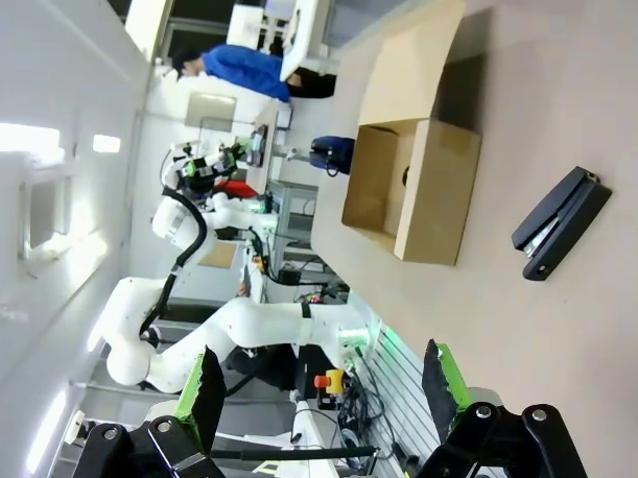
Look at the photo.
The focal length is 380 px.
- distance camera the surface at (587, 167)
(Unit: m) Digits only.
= 0.298
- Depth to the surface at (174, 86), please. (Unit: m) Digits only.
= 5.596
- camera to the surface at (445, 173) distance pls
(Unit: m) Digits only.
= 0.458
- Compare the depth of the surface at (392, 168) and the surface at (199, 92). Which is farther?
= surface at (199, 92)
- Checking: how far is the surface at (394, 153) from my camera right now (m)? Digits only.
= 0.686
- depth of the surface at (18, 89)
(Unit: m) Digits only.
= 1.773
